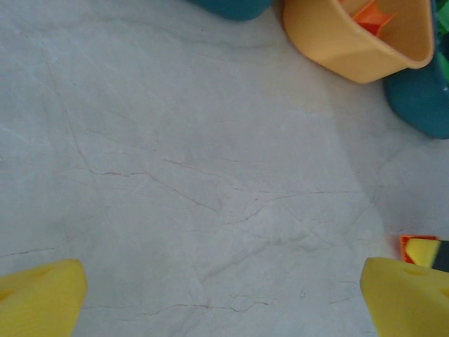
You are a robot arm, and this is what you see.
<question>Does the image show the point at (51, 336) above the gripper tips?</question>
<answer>no</answer>
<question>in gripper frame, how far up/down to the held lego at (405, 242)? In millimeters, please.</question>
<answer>down: 128 mm</answer>
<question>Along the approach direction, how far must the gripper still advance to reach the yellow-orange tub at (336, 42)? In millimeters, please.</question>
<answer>208 mm</answer>
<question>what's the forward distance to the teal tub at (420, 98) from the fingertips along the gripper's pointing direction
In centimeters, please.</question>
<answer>24.4 cm</answer>
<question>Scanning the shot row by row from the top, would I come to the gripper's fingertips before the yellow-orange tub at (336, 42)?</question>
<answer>no</answer>
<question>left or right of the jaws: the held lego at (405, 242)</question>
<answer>right</answer>
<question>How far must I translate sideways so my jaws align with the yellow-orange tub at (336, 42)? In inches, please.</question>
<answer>right: 4.2 in</answer>
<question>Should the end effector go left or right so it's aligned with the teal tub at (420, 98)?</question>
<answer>right</answer>
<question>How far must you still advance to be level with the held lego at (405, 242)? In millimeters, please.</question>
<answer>162 mm</answer>
